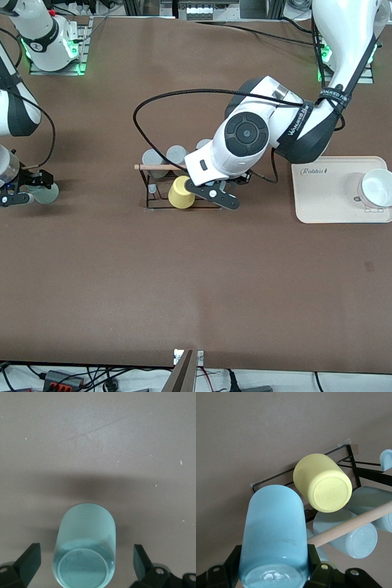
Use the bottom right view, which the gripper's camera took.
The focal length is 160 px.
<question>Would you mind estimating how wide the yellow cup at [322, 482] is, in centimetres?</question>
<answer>Roughly 5.9cm.</answer>
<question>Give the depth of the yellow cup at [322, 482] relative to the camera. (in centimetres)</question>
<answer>19.3cm.</answer>
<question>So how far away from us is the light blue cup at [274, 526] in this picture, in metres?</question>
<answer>It's 0.140m away.</answer>
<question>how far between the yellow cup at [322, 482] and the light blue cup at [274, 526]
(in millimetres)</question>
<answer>The distance is about 88mm.</answer>
